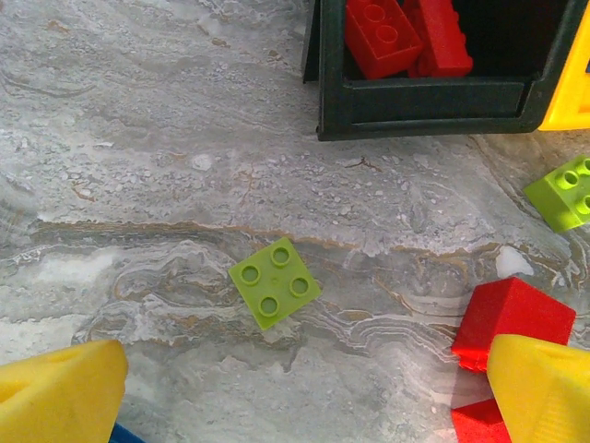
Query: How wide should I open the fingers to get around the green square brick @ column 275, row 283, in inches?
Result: ~1.2 inches
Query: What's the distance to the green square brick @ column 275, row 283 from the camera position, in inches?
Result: ~6.4 inches
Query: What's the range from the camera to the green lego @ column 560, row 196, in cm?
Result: ~19.3 centimetres
